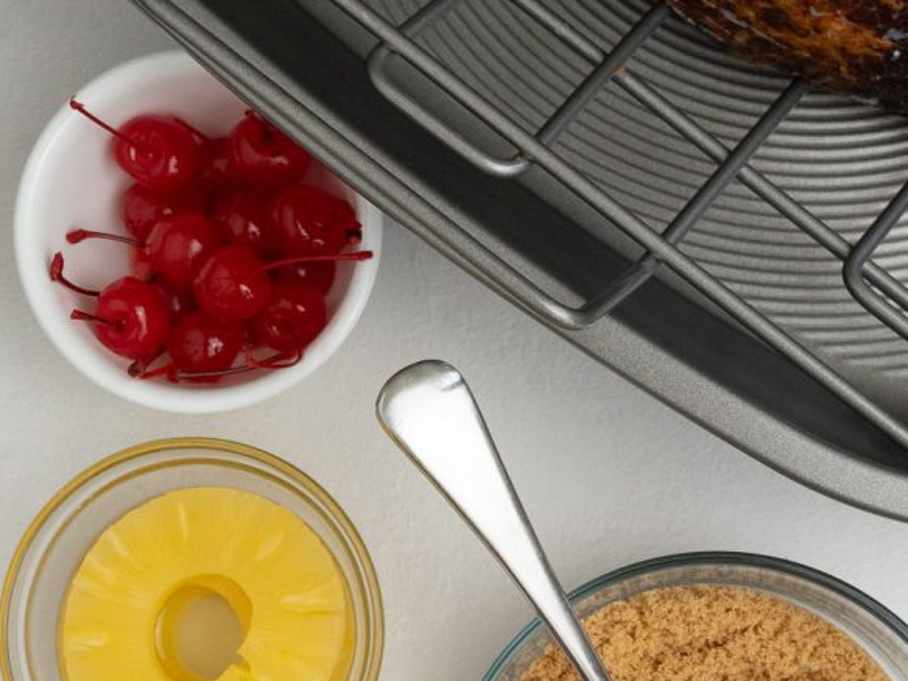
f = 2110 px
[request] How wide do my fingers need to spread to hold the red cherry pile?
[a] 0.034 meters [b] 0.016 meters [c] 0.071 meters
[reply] [c]
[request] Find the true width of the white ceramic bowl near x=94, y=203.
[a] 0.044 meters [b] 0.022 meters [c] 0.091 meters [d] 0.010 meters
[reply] [c]
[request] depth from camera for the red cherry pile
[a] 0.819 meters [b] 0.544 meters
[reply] [b]
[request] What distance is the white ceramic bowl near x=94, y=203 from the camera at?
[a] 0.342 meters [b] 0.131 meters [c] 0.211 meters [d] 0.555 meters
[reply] [d]
